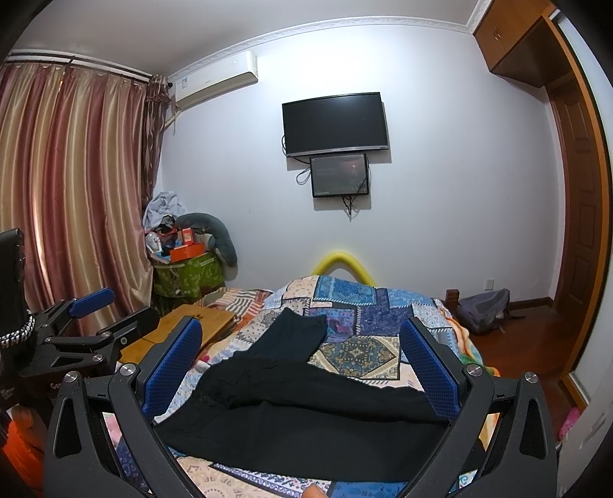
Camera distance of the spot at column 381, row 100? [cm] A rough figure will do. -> I'd say 134 centimeters.
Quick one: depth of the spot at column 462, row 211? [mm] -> The camera is 1421 millimeters from the spot at column 462, row 211.
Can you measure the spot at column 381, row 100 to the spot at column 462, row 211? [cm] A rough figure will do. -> ~99 centimeters
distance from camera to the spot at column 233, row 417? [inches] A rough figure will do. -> Around 15 inches.
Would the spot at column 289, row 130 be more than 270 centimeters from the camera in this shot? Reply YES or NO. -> NO
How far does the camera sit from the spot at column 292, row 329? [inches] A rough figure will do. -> Maybe 31 inches.
